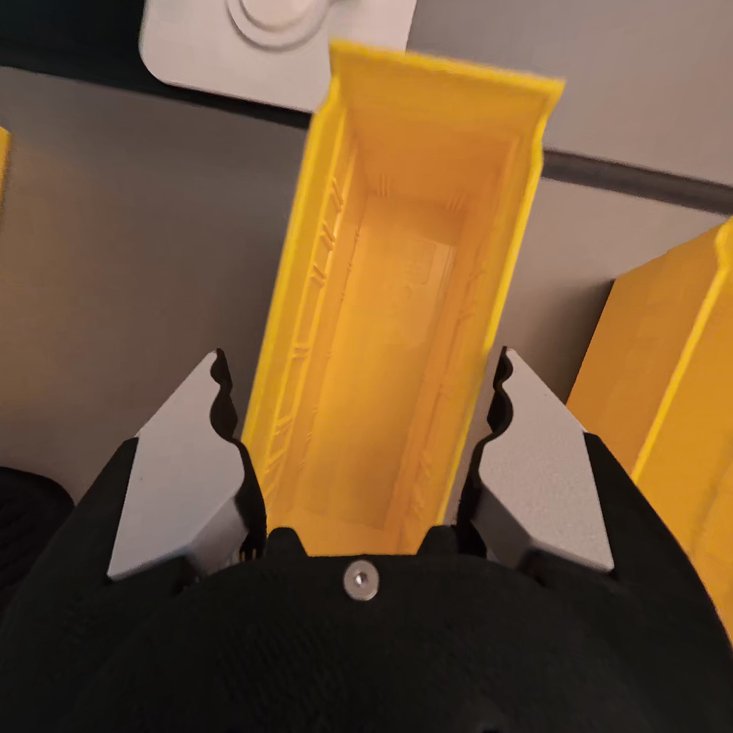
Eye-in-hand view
(1) I wonder if the surface at 202,486 is further away from the camera than the surface at 22,229.
(a) Yes
(b) No
Solution: b
(2) Could you work out the distance between the surface at 202,486 and the surface at 22,229?
(a) 391 mm
(b) 265 mm
Solution: a
(3) Tell me how far into the scene the surface at 176,276 sits, measured from the camera.
(a) 281 mm
(b) 155 mm
(c) 85 mm
(d) 47 mm
Solution: a
(4) So is the surface at 417,443 further from the camera than 94 mm, would you say?
(a) Yes
(b) No
Solution: a
(5) Which is nearer to us in this shot, the surface at 517,466 or the surface at 47,227?
(a) the surface at 47,227
(b) the surface at 517,466
Solution: b
(6) Distance of the surface at 521,277 from the lens?
(a) 262 mm
(b) 400 mm
Solution: a
